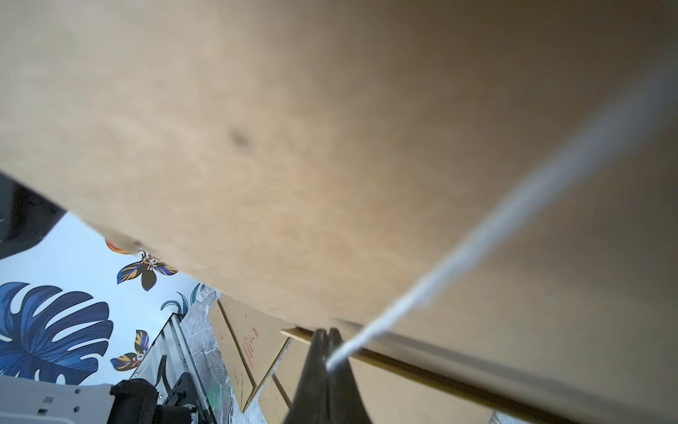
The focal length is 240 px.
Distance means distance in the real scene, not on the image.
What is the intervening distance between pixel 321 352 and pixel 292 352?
33.5cm

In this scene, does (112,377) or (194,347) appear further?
(112,377)

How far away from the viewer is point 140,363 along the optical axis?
1.928 feet

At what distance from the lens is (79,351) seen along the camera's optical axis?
20.13 inches

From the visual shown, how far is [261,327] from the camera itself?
1.387 feet

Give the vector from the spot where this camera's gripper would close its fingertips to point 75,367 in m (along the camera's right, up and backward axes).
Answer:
(-0.545, -0.272, -0.414)

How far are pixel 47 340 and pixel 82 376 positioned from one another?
0.11 meters

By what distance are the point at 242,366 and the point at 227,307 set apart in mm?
143

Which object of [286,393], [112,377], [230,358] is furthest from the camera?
[112,377]

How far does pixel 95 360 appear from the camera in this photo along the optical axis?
53.1 cm

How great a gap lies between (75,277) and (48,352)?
5.65 inches

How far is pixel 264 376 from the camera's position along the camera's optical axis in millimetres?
366

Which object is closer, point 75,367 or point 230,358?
point 230,358

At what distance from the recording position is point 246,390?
1.207ft

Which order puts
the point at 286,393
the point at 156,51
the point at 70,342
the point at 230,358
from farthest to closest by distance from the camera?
1. the point at 70,342
2. the point at 230,358
3. the point at 286,393
4. the point at 156,51

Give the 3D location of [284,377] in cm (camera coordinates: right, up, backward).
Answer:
(-6.6, -23.4, -35.1)

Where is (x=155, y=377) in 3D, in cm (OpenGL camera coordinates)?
(-37.9, -34.8, -52.0)

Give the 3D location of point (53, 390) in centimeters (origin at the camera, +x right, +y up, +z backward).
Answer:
(-31.3, -19.5, -26.9)

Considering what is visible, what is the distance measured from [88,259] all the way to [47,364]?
0.20 meters

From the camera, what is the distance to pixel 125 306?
0.56 m

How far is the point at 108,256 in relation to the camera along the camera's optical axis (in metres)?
0.53

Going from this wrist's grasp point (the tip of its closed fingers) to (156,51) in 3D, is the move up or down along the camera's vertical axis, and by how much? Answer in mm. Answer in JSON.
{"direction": "up", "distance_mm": 72}

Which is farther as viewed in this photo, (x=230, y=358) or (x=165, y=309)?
(x=165, y=309)

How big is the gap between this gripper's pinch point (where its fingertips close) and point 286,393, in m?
0.32

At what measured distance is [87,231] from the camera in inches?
19.55

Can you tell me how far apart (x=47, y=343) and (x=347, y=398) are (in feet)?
2.42
